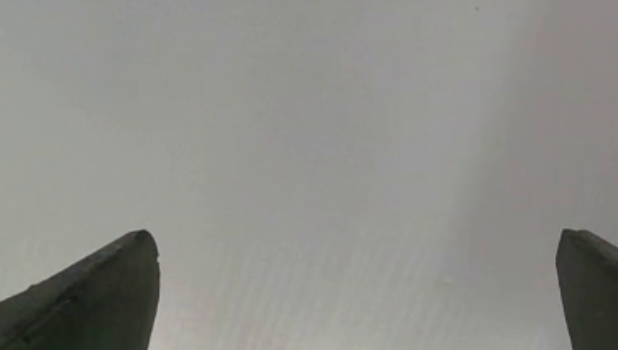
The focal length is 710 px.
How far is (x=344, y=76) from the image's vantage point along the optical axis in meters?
0.241

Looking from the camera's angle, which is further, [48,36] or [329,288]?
[329,288]

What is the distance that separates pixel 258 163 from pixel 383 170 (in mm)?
44

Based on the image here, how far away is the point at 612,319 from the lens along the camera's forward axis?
4.45 inches

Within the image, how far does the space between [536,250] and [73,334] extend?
203 millimetres

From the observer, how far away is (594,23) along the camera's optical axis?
0.255 metres

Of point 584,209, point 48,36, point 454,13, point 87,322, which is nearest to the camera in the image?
point 87,322

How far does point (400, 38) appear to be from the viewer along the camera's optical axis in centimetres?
24.2

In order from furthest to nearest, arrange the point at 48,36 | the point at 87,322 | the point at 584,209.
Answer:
the point at 584,209 > the point at 48,36 > the point at 87,322

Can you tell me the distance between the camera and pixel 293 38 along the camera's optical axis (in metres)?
0.235

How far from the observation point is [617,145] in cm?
26.7

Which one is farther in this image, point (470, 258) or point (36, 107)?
point (470, 258)

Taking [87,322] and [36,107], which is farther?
[36,107]

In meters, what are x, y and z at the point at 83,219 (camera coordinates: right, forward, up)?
(-0.072, 0.234, -0.014)

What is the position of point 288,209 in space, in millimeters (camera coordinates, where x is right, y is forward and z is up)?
(-7, 246, -12)

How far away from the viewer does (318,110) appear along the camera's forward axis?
241mm

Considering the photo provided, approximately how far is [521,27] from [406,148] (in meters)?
0.061

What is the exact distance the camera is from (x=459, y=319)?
0.267 metres

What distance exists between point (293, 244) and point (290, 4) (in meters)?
0.082

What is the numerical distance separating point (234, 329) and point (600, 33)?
0.566 feet

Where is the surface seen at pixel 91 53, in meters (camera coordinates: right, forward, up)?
(-0.067, 0.224, 0.038)

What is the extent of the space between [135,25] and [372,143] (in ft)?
0.286

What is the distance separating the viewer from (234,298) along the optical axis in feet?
0.814
